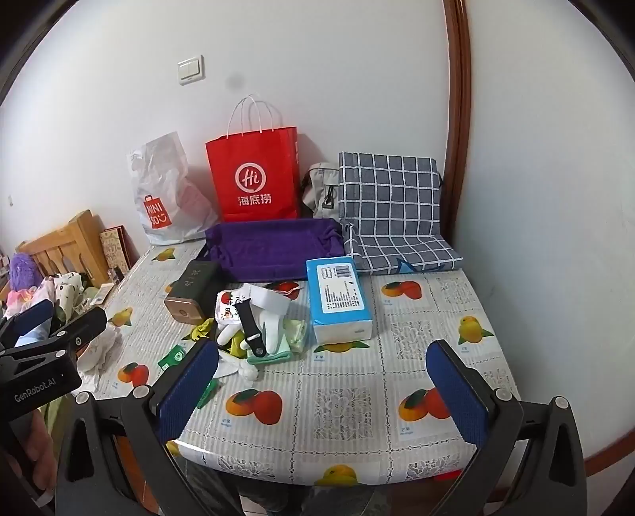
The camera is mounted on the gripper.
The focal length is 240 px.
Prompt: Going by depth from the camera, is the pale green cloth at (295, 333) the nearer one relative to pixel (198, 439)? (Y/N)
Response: N

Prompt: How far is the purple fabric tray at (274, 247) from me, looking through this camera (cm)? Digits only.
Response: 60.2

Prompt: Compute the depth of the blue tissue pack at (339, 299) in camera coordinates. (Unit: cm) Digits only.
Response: 38.0

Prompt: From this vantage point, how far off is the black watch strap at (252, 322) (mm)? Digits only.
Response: 351

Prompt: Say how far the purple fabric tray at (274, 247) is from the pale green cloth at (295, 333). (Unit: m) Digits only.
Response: 0.290

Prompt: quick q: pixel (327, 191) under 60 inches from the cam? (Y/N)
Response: Y

